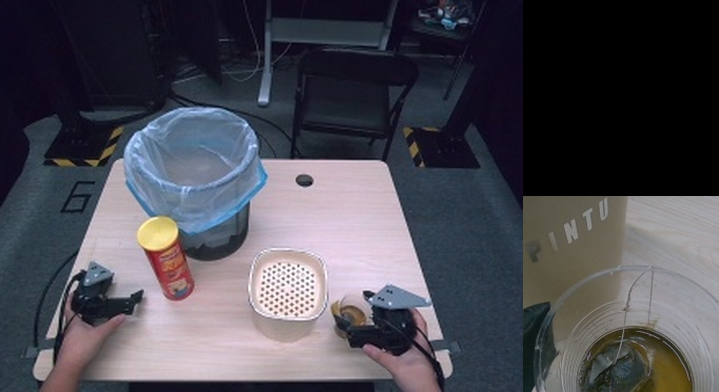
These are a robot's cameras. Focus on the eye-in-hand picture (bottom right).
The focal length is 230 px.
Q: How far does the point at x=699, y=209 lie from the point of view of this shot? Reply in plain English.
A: About 27.8 centimetres from the camera.
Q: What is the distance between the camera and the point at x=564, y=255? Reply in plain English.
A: Maybe 11.6 centimetres.
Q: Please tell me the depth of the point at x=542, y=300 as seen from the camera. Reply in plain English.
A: About 13.0 centimetres from the camera.
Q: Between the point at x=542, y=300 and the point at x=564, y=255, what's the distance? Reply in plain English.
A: About 3.1 centimetres apart.
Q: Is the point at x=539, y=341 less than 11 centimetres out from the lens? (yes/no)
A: yes
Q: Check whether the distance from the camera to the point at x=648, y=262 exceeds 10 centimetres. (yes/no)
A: yes
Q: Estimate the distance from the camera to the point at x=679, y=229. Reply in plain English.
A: Close to 25.7 centimetres.
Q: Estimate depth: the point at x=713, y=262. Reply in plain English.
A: Somewhere near 22.6 centimetres.
